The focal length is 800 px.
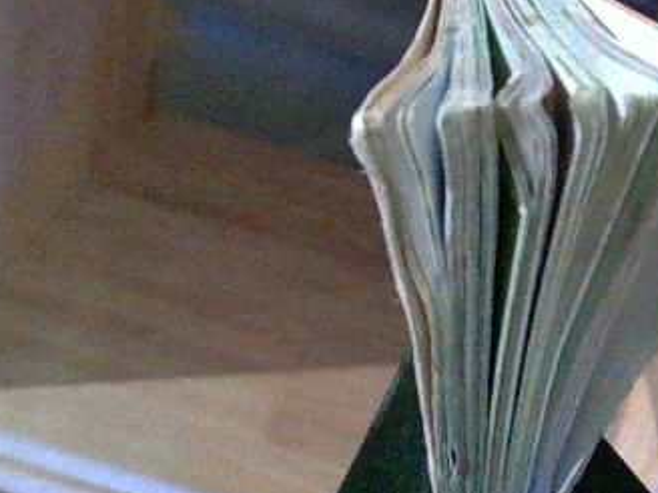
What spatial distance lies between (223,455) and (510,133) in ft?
1.112

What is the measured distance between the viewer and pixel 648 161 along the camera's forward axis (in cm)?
6.1

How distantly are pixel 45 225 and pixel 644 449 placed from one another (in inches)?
13.36

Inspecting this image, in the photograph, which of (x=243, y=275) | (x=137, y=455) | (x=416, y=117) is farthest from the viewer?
(x=243, y=275)

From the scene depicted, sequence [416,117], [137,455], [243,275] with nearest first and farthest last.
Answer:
[416,117] → [137,455] → [243,275]

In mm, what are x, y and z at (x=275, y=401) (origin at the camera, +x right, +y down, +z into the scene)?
(-25, 77, 406)

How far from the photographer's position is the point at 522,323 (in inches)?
2.58

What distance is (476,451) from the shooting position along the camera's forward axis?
70mm

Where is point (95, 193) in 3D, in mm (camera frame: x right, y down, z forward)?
(-144, -34, 509)

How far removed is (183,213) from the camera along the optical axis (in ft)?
1.675

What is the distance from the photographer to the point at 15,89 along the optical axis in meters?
0.389

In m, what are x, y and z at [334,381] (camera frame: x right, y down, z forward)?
(0.003, 0.070, 0.424)

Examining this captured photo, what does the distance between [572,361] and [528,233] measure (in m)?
0.013

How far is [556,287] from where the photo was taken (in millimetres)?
64

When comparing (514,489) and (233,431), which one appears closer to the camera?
(514,489)

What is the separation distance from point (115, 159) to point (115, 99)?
0.142ft

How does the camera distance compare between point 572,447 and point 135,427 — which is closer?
point 572,447

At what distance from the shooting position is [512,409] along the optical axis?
6.9 centimetres

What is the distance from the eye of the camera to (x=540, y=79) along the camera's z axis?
0.208 ft

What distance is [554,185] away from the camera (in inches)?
2.46

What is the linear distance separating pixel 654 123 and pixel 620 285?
14mm

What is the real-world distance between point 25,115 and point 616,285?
0.388m

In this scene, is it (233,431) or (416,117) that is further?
(233,431)
